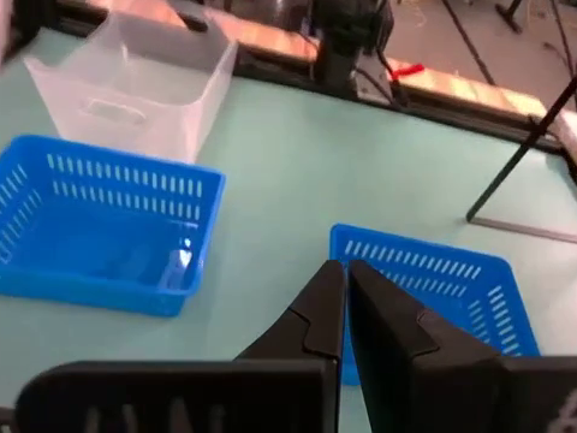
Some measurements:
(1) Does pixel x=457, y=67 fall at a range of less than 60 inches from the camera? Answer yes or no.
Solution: No
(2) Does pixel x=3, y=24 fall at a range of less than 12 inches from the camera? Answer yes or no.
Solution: No
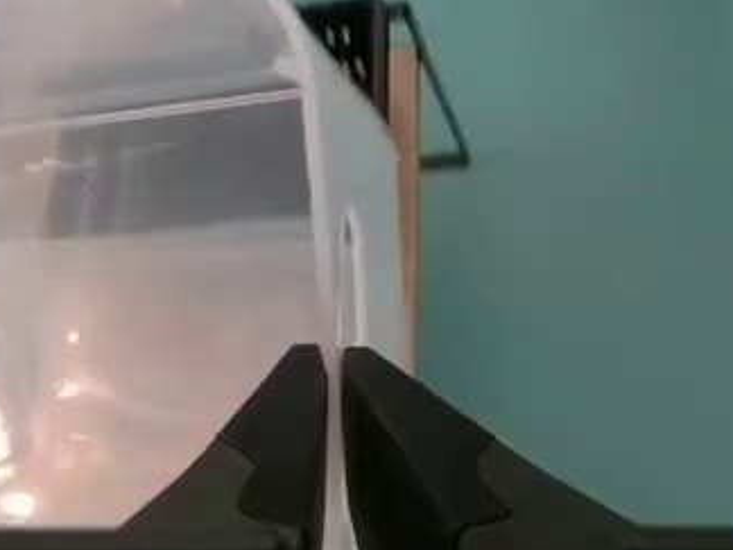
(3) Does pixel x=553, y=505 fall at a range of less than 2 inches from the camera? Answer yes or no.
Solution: No
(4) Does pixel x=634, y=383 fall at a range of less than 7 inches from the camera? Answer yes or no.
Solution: No
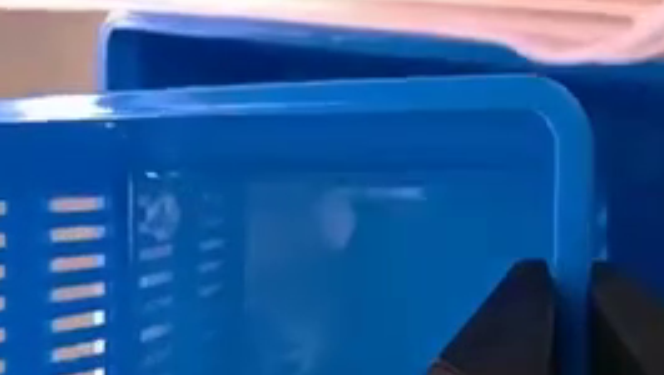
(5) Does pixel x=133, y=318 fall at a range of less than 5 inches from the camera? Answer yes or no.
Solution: No
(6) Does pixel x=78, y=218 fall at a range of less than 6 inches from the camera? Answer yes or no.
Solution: No
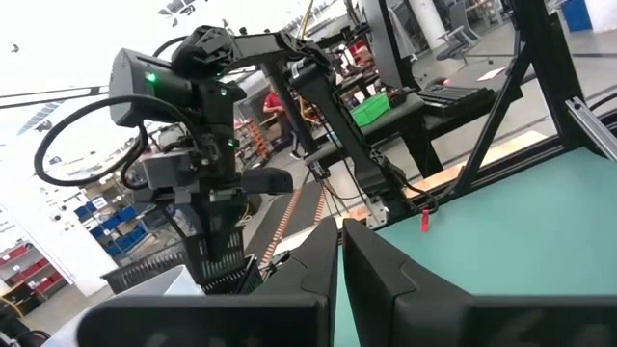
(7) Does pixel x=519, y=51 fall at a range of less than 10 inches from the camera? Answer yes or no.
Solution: No
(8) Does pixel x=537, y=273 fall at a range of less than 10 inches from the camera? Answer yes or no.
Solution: No
